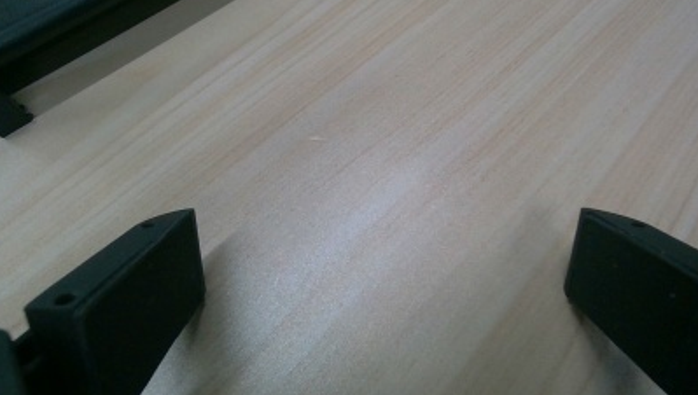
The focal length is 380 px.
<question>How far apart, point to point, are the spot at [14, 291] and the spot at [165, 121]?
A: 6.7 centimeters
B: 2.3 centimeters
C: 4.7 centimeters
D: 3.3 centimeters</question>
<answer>A</answer>
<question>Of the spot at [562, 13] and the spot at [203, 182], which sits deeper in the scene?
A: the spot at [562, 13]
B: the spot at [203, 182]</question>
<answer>A</answer>
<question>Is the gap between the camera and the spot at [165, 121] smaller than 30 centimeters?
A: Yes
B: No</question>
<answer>A</answer>
